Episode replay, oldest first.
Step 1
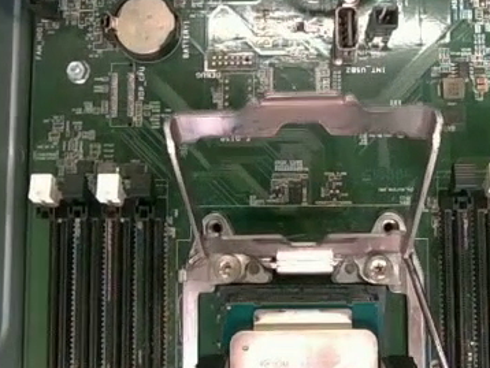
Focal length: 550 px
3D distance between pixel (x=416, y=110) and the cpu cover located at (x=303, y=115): 37 mm
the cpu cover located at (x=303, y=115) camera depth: 174 mm
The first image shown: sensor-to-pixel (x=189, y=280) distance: 173 mm
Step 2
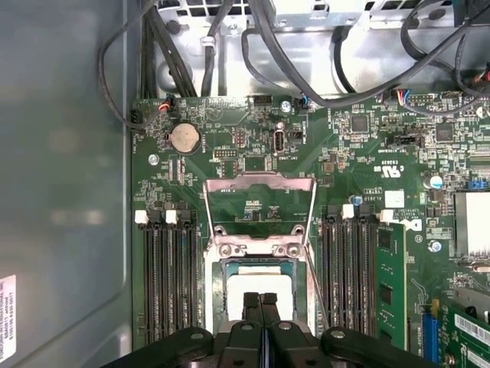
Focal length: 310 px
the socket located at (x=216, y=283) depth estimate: 211 mm
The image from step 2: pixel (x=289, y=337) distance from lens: 103 mm
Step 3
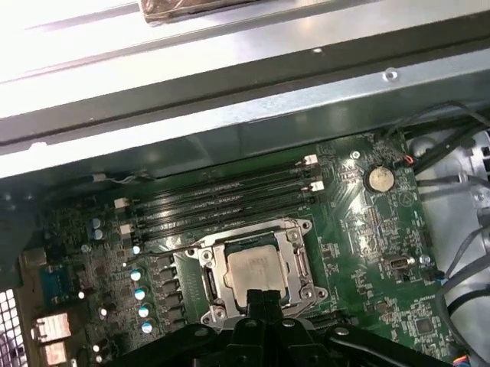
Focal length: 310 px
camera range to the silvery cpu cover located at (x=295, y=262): 236 mm
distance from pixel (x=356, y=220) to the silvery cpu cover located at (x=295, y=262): 60 mm
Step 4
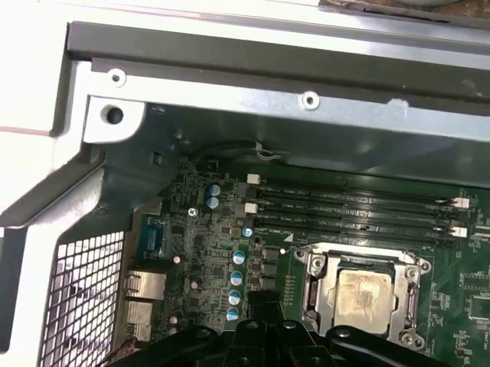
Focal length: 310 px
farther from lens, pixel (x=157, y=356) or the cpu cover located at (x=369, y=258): The cpu cover located at (x=369, y=258)
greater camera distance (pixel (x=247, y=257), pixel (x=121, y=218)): Pixel (x=247, y=257)
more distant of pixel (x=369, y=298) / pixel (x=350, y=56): Pixel (x=369, y=298)
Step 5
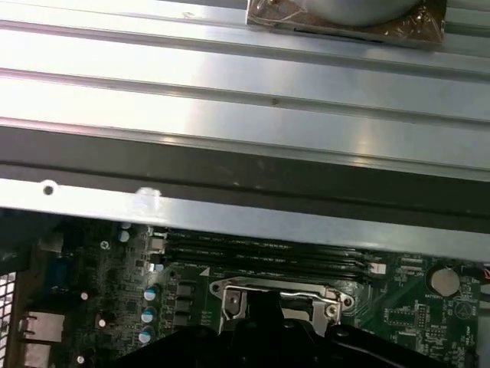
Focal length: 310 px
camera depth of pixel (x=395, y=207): 69 mm
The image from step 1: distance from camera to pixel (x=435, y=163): 171 mm
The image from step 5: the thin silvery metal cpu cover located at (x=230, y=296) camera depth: 209 mm
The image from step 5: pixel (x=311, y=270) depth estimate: 215 mm
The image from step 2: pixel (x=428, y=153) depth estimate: 209 mm
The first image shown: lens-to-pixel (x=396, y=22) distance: 170 mm
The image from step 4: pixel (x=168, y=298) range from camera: 220 mm
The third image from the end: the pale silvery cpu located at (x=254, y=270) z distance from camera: 234 mm
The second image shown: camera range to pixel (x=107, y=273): 186 mm
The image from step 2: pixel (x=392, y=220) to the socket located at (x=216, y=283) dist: 129 mm
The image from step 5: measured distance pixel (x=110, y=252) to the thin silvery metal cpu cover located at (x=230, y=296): 91 mm
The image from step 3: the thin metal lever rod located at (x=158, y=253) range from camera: 241 mm
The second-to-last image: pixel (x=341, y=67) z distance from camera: 77 mm
